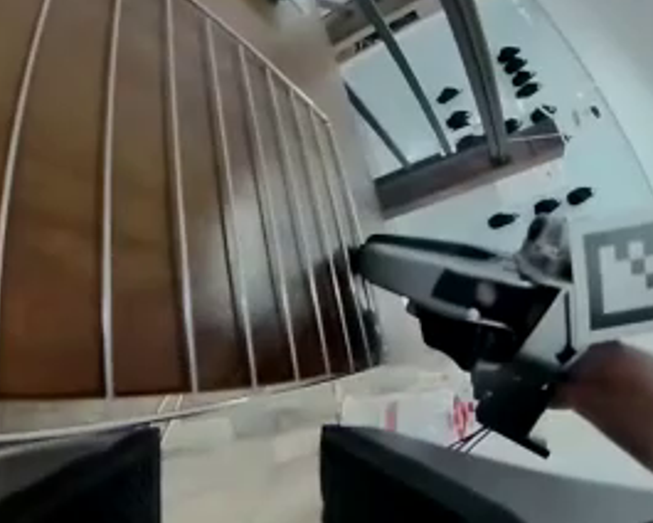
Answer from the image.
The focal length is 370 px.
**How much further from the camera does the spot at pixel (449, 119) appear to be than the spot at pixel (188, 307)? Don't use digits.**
three hundred sixty-four centimetres

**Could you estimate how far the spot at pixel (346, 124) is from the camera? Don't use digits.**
thirty-nine centimetres

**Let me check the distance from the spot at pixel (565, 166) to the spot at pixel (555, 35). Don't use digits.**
one hundred forty-one centimetres

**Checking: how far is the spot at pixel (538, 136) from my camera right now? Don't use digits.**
one hundred sixty centimetres

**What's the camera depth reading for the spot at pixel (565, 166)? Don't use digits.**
three hundred twenty-nine centimetres

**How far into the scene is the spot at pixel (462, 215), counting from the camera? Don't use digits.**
three hundred sixty-seven centimetres

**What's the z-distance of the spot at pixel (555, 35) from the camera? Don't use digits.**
three hundred thirty-four centimetres

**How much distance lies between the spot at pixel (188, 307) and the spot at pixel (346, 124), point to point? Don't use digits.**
thirty-two centimetres

